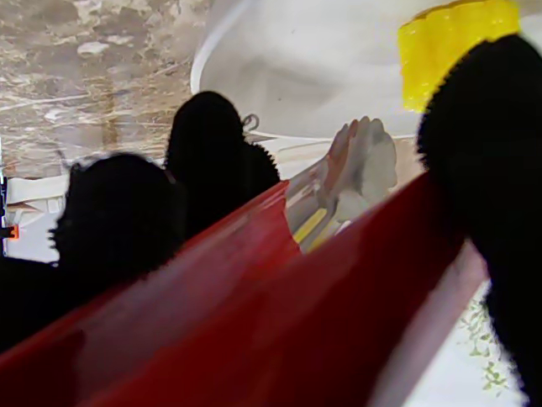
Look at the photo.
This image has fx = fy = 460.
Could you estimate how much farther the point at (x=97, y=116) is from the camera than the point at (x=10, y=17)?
14.6cm.
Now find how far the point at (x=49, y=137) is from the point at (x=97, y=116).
7.5cm.
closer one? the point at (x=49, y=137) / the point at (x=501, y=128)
The point at (x=501, y=128).
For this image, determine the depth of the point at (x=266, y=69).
21.0cm.
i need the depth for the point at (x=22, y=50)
19.1cm.
